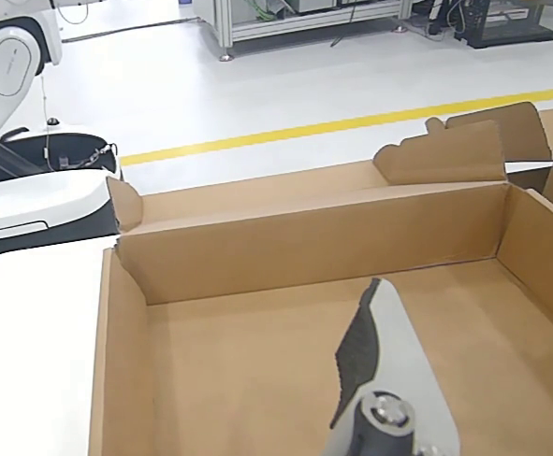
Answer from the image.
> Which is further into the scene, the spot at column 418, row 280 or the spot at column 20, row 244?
When the spot at column 418, row 280 and the spot at column 20, row 244 are compared by camera distance, the farther is the spot at column 20, row 244.
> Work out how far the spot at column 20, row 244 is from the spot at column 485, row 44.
The vector from the spot at column 20, row 244 to the spot at column 485, row 44 has a length of 276.4 cm.
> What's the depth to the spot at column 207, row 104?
Relative to the camera, the spot at column 207, row 104 sits at a depth of 237.9 cm.
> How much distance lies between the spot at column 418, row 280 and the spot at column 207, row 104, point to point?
Measured point to point, the spot at column 418, row 280 and the spot at column 207, row 104 are 214.4 cm apart.
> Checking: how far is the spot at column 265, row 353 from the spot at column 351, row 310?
The actual distance between the spot at column 265, row 353 and the spot at column 351, row 310 is close to 7.8 cm.
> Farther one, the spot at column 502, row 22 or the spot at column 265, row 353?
Between the spot at column 265, row 353 and the spot at column 502, row 22, the one that lies farther from the camera is the spot at column 502, row 22.
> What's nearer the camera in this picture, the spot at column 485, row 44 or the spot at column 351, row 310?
Of the spot at column 485, row 44 and the spot at column 351, row 310, the lower depth value goes to the spot at column 351, row 310.
